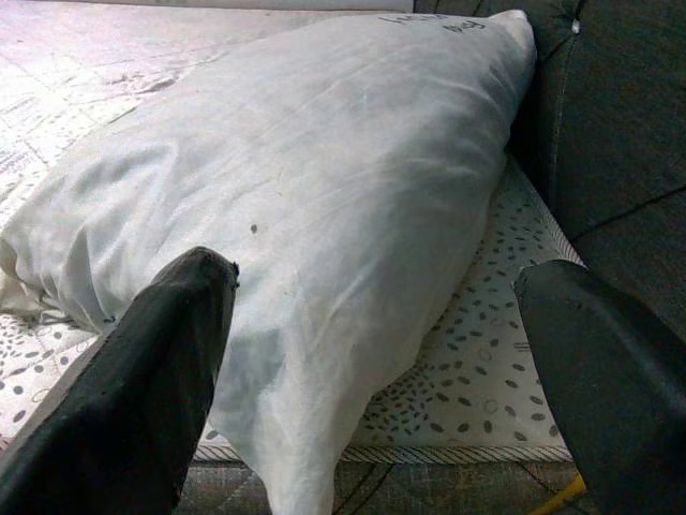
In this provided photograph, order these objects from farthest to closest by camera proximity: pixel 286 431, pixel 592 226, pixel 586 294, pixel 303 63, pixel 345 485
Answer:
pixel 592 226, pixel 303 63, pixel 345 485, pixel 286 431, pixel 586 294

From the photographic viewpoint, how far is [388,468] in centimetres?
26.7

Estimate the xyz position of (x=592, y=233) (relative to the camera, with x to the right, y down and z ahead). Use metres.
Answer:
(0.226, -0.017, 0.396)

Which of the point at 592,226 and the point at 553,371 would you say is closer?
the point at 553,371

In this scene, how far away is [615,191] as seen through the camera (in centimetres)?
36.6

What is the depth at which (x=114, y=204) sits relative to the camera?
247 mm

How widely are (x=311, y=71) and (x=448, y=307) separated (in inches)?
8.26

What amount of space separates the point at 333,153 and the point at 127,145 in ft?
0.425

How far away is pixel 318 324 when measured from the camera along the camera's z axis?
0.181 meters

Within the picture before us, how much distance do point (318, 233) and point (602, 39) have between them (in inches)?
13.99

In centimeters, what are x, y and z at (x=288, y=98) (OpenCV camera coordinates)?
(-3.5, -10.0, 28.6)

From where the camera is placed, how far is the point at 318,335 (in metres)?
0.180

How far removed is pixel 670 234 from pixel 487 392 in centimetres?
17.1

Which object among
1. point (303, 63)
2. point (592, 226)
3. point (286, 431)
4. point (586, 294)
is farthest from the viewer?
point (592, 226)

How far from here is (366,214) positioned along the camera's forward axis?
0.213 metres

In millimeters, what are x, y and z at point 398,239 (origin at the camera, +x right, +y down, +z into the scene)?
(27, -6, 216)

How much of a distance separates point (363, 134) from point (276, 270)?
0.111m

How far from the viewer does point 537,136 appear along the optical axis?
495mm

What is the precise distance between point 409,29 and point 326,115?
0.187m

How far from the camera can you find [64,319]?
13.21 inches

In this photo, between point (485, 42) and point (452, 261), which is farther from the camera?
point (485, 42)

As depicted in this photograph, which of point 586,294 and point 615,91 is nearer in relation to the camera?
point 586,294

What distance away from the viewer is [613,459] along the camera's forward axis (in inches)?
2.73
